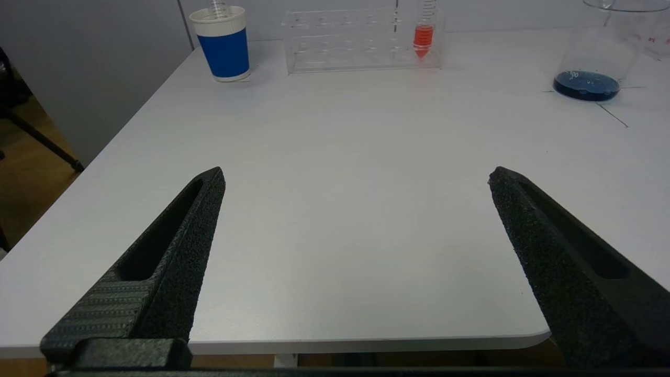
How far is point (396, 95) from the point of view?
0.462 m

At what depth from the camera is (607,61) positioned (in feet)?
1.333

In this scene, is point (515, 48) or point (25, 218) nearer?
point (515, 48)

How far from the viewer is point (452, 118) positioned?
40.9 cm

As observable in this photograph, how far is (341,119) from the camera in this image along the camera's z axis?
0.422m

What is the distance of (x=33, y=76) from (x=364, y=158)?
2.890ft

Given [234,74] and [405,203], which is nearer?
[405,203]

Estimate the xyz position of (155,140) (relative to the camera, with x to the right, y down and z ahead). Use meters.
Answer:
(-0.216, -0.056, 0.412)

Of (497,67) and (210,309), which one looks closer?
(210,309)

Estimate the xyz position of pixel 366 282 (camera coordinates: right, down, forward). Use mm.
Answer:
(25, 70, 244)

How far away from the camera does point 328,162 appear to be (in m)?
0.357

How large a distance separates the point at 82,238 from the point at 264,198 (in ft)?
0.530

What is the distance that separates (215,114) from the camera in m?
0.451

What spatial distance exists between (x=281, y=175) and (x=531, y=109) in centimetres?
31.8

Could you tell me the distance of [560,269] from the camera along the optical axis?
0.271 feet

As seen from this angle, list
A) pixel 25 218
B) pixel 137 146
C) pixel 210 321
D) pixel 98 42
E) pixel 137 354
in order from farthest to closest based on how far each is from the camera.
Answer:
pixel 25 218, pixel 98 42, pixel 137 146, pixel 210 321, pixel 137 354

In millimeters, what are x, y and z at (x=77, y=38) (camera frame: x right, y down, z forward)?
(-550, -319, 722)

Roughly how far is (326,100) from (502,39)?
1.255ft

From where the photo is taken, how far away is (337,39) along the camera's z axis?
54.1 cm

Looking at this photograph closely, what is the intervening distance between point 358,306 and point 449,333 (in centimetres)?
6.0

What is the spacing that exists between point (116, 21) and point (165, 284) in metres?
0.826

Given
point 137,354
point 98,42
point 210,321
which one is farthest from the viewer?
point 98,42

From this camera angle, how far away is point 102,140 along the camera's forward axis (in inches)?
35.99
